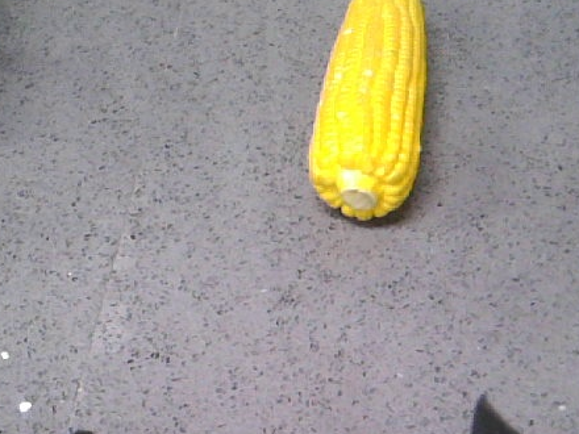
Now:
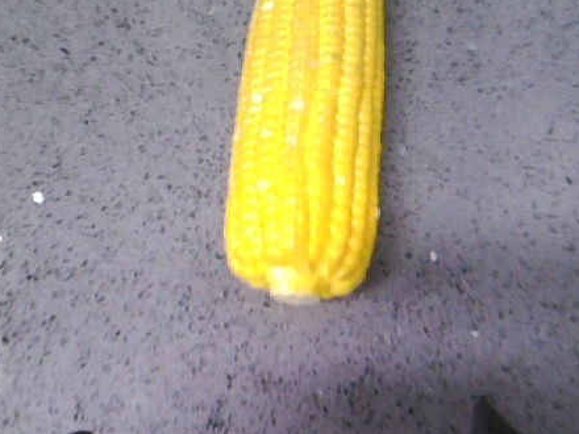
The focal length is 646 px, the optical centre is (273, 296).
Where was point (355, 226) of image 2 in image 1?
[404, 147]
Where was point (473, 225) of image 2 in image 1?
[488, 189]
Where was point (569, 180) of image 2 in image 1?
[560, 167]
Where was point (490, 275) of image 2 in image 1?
[502, 220]
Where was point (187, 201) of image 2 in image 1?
[275, 163]
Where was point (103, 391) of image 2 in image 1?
[203, 273]
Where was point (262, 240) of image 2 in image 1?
[338, 146]
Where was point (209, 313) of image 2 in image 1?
[287, 231]
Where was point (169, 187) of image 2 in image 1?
[263, 154]
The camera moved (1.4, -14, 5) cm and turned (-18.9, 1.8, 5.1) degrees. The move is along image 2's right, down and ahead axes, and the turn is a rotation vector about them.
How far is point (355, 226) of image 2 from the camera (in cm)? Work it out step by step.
In image 1: (404, 147)
Lens distortion: small
Corrected for the turn = (404, 147) rotated by (18.9, -1.8, -5.1) degrees = (375, -117)
Disparity in y = -117 - 226 = -343 px
Pixels from centre = -117 - 296 = -413 px
Depth = (focal length * move down - pixels from centre * move ahead) / disparity = (646 * (-14) - (-413) * 5) / (-343) = (-9044 - (-2065)) / (-343) = -6979 / (-343) = 20.3 cm
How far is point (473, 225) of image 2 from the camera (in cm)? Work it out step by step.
In image 1: (488, 189)
Lens distortion: small
Corrected for the turn = (488, 189) rotated by (18.9, -1.8, -5.1) degrees = (469, -70)
Disparity in y = -70 - 225 = -295 px
Pixels from centre = -70 - 296 = -366 px
Depth = (focal length * move down - pixels from centre * move ahead) / disparity = (646 * (-14) - (-366) * 5) / (-295) = (-9044 - (-1830)) / (-295) = -7214 / (-295) = 24.5 cm
